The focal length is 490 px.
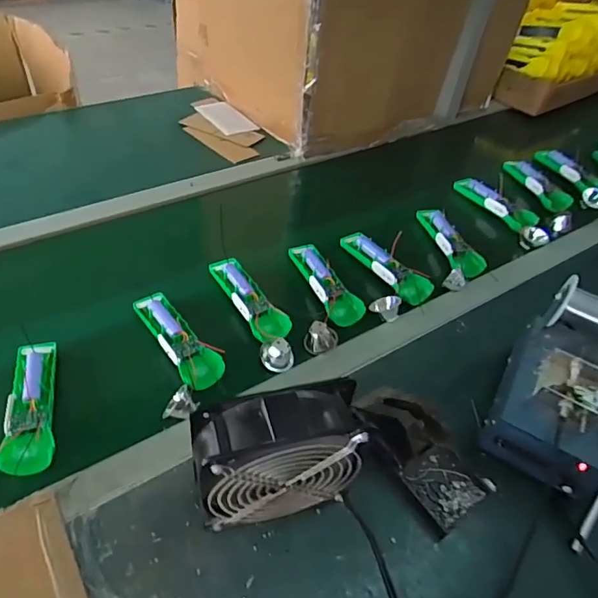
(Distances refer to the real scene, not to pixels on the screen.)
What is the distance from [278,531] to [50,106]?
0.917 meters

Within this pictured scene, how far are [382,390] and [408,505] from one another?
0.123m

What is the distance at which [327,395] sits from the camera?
432 millimetres

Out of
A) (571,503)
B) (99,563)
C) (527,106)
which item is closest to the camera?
(99,563)

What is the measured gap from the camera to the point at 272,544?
45.3cm

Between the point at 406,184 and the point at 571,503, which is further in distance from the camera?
the point at 406,184

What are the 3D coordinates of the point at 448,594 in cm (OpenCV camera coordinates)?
(13.2, 26.1, 44.1)

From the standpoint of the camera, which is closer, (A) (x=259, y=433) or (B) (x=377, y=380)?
(A) (x=259, y=433)

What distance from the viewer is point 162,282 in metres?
0.799

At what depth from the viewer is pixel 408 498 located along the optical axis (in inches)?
19.37

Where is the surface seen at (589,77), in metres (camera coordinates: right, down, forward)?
(0.465, -0.354, 0.821)

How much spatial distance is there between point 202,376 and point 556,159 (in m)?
0.621

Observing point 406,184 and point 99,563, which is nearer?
point 99,563

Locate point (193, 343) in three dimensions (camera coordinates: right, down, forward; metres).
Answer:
(-0.126, 0.053, 0.582)

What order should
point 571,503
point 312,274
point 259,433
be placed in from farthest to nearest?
1. point 312,274
2. point 571,503
3. point 259,433

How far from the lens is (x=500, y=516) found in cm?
48.8

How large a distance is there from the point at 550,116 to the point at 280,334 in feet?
2.522

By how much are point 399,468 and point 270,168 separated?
554 mm

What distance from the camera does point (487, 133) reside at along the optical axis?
939 mm

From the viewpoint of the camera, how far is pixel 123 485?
0.479 meters

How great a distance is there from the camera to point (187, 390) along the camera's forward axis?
0.541m

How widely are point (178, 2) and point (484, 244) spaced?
3.648 ft

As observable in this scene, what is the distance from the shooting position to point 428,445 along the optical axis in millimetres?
481
